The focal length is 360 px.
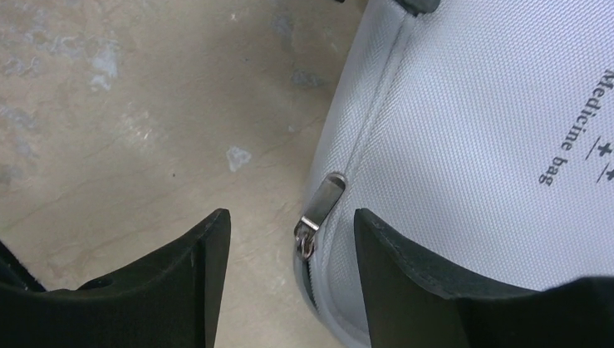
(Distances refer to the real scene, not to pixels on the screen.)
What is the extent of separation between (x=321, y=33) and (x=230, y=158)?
102mm

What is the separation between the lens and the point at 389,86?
15.7 cm

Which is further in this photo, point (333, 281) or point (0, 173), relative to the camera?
point (0, 173)

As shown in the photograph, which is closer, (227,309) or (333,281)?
(333,281)

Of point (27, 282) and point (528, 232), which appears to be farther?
point (27, 282)

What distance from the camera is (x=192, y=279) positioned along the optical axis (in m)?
0.091

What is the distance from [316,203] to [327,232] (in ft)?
0.049

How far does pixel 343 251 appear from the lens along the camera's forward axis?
166mm

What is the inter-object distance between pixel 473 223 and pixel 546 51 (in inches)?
3.04

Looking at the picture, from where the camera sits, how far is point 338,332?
16.7cm

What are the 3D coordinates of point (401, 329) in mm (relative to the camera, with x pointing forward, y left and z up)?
(84, -22, -36)

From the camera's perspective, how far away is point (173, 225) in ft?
0.837

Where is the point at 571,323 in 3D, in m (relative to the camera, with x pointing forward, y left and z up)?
(0.038, -0.027, -0.015)

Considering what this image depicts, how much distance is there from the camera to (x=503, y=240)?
0.538 feet

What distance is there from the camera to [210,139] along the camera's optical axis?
24.6cm

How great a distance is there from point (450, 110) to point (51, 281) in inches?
11.66

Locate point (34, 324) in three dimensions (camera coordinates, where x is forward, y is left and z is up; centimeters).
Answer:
(4.1, 3.2, -1.8)

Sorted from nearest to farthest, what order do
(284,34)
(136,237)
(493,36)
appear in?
(493,36) → (284,34) → (136,237)

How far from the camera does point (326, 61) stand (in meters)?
0.238

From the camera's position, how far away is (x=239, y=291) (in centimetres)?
26.2

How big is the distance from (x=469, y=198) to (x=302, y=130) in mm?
119

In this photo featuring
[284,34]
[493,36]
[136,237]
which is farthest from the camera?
[136,237]
